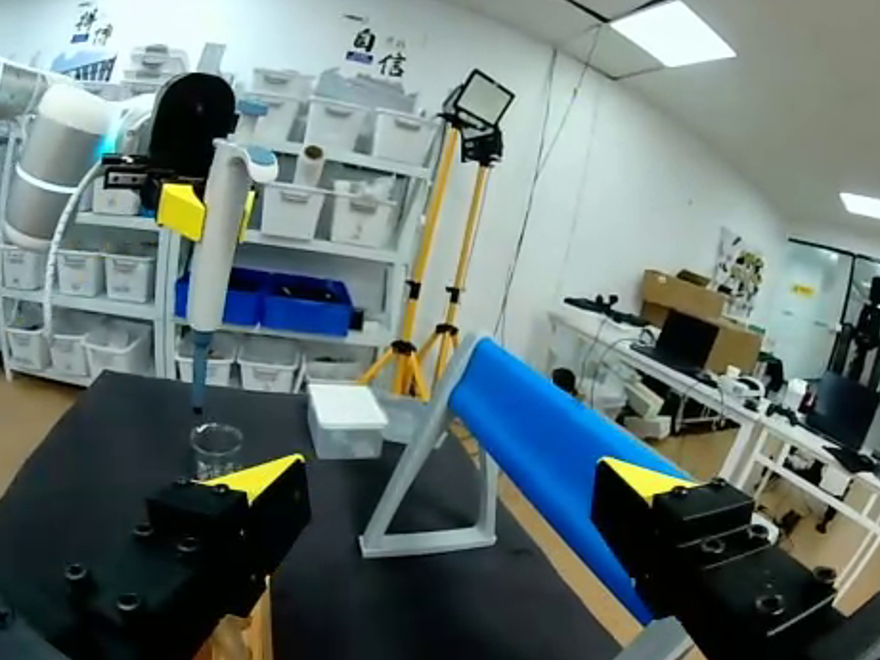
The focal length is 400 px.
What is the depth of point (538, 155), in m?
2.535
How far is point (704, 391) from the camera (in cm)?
148.7
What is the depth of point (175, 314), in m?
1.556
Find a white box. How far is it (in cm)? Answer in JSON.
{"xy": [345, 418], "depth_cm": 56.1}
